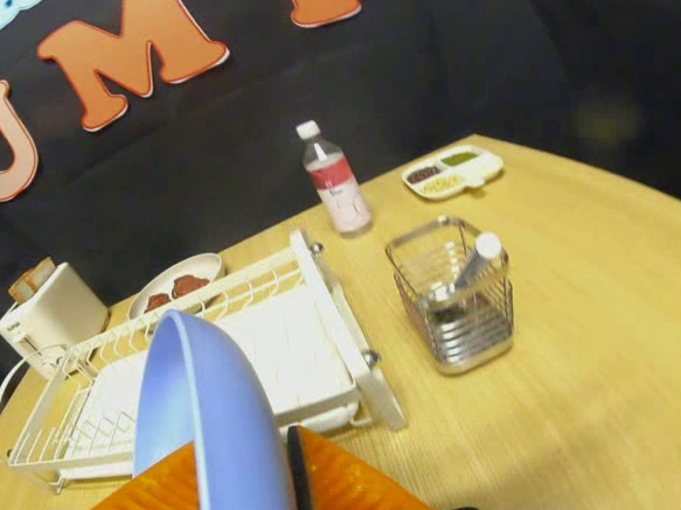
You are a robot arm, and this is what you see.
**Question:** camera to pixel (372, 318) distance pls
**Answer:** 371 mm

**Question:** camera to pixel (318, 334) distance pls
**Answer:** 377 mm

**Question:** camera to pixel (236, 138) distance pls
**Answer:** 718 mm

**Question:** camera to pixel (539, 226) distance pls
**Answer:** 389 mm

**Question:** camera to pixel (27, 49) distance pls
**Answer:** 505 mm

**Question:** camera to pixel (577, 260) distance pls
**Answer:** 313 mm

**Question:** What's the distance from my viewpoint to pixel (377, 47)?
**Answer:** 676 mm

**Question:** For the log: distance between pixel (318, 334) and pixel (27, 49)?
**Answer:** 899 mm

